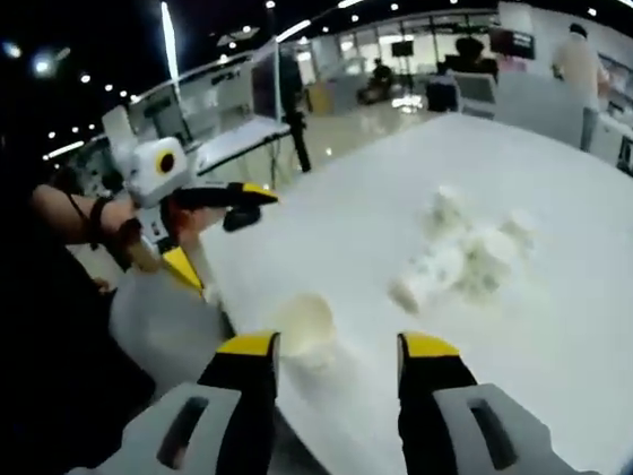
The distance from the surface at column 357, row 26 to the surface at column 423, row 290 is 597 centimetres.
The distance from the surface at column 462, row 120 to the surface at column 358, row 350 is 105 centimetres.
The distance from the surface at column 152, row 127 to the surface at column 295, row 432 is 584 centimetres.
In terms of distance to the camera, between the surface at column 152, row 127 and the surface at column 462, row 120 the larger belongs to the surface at column 152, row 127.
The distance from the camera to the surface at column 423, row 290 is 24 centimetres.
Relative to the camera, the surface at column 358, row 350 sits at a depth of 26 centimetres.
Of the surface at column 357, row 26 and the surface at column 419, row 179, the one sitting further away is the surface at column 357, row 26.
